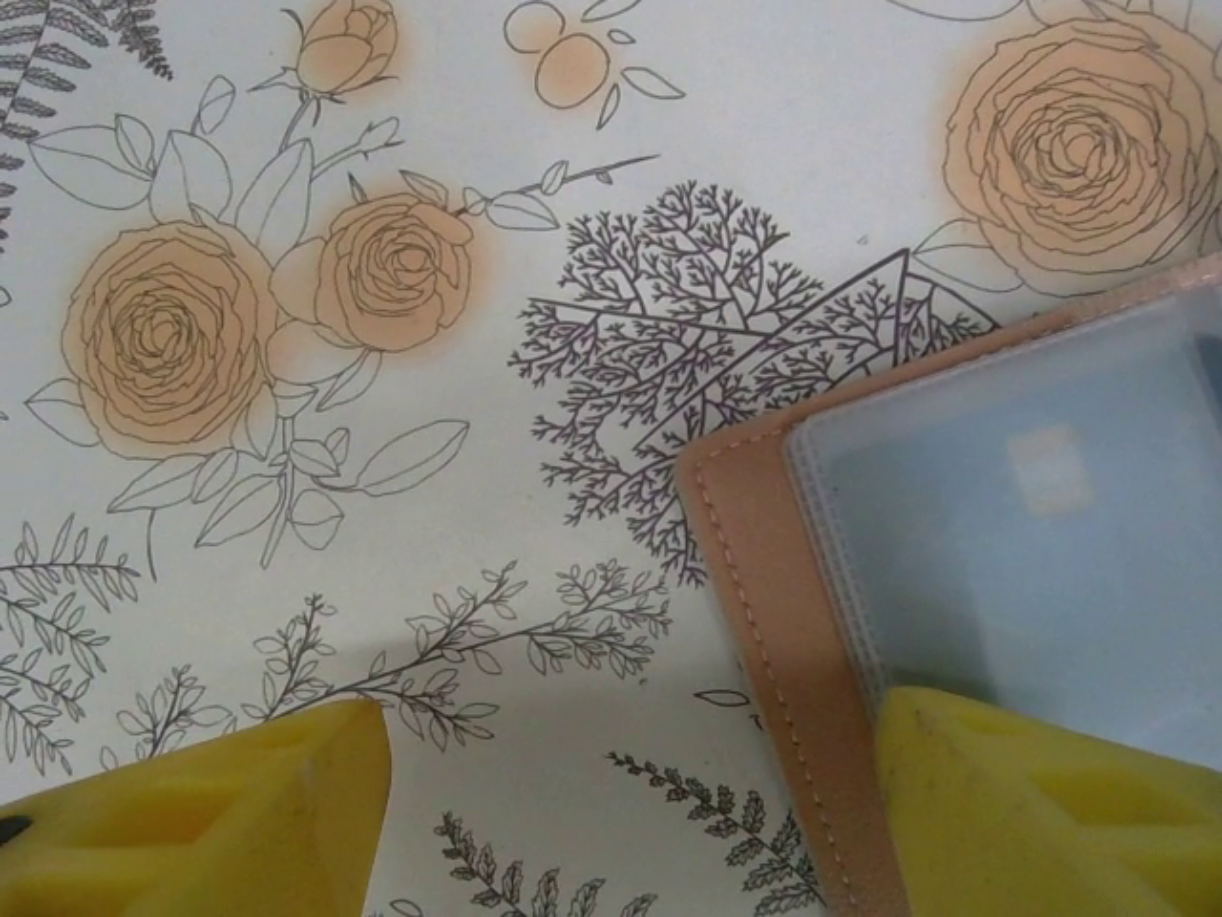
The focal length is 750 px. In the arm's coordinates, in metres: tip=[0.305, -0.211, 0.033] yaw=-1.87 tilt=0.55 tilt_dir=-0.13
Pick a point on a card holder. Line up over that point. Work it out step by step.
Card holder: at (1007, 428)
Spot straight below the gripper: (643, 699)
Gap right in the image ≈ 0.050 m
Gap up in the image ≈ 0.038 m
Image right, in the arm's axes = (cos(yaw), sin(yaw)) = (cos(-1.87), sin(-1.87)) = (-0.295, -0.956)
Image up, in the arm's axes = (-sin(yaw), cos(yaw)) = (0.956, -0.295)
Move = gap right × image right + gap up × image up = 0.050 × (-0.295, -0.956) + 0.038 × (0.956, -0.295) = (0.022, -0.059) m
Target = tip + move = (0.305, -0.211) + (0.022, -0.059) = (0.327, -0.270) m
Length of the move = √(0.022² + (-0.059)²) = 0.063 m
Lined up already (within 0.02 m)? 0.063 ≥ 0.02, so no
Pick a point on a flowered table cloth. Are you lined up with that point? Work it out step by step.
Flowered table cloth: at (388, 287)
Spot straight below the gripper: (643, 699)
Gap right in the image ≈ -0.040 m
Gap up in the image ≈ 0.066 m
Image right, in the arm's axes = (cos(yaw), sin(yaw)) = (cos(-1.87), sin(-1.87)) = (-0.295, -0.956)
Image up, in the arm's axes = (-sin(yaw), cos(yaw)) = (0.956, -0.295)
Move = gap right × image right + gap up × image up = -0.040 × (-0.295, -0.956) + 0.066 × (0.956, -0.295) = (0.075, 0.019) m
Target = tip + move = (0.305, -0.211) + (0.075, 0.019) = (0.380, -0.192) m
Length of the move = √(0.075² + 0.019²) = 0.077 m
Lined up (within 0.02 m)? 0.077 ≥ 0.02, so no
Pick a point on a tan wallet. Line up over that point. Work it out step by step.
Tan wallet: at (739, 497)
Spot straight below the gripper: (643, 699)
Gap right in the image ≈ 0.015 m
Gap up in the image ≈ 0.030 m
Image right, in the arm's axes = (cos(yaw), sin(yaw)) = (cos(-1.87), sin(-1.87)) = (-0.295, -0.956)
Image up, in the arm's axes = (-sin(yaw), cos(yaw)) = (0.956, -0.295)
Move = gap right × image right + gap up × image up = 0.015 × (-0.295, -0.956) + 0.030 × (0.956, -0.295) = (0.024, -0.023) m
Target = tip + move = (0.305, -0.211) + (0.024, -0.023) = (0.329, -0.234) m
Length of the move = √(0.024² + (-0.023)²) = 0.033 m
Lined up already (within 0.02 m)? 0.033 ≥ 0.02, so no
